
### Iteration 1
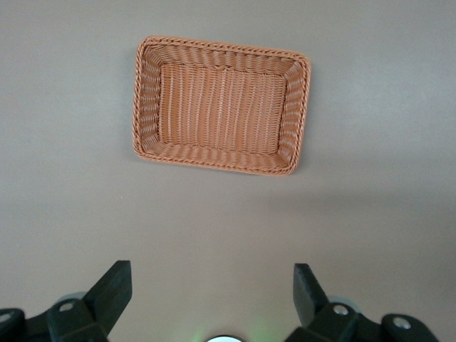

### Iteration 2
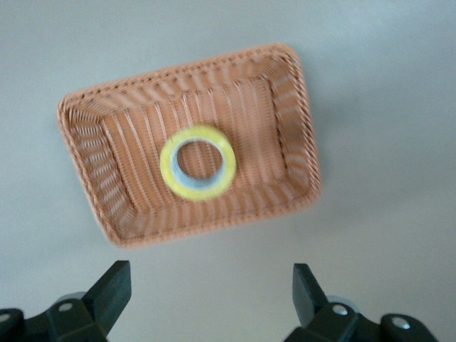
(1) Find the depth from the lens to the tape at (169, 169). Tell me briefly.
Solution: Estimated at 16.2 in.
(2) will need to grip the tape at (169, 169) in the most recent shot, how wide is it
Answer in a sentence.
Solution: That'd be about 4.4 in.
